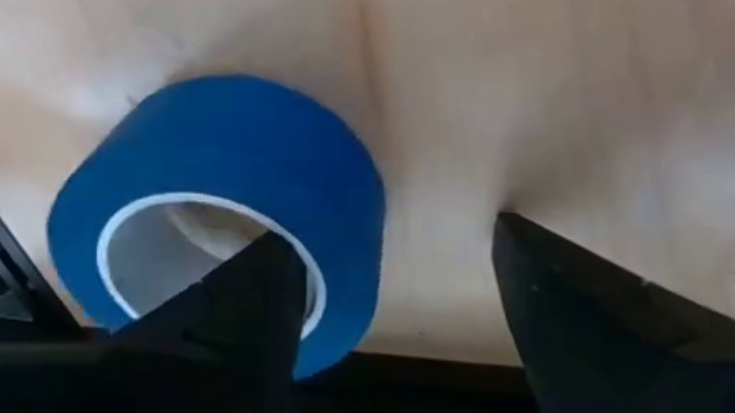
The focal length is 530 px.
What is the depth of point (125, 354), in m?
0.037
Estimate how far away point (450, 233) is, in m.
0.111
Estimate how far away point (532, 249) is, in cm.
8.7
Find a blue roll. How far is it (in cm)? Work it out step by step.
Pixel: (232, 174)
Endpoints: (72, 174), (381, 256)
Size in pixels = sqrt((381 - 72)**2 + (256 - 174)**2) = 320 px
True size ~ 5.6 cm
Distance from the camera = focal length * true size / size in pixels = 530 * 5.6 / 320 = 9.3 cm
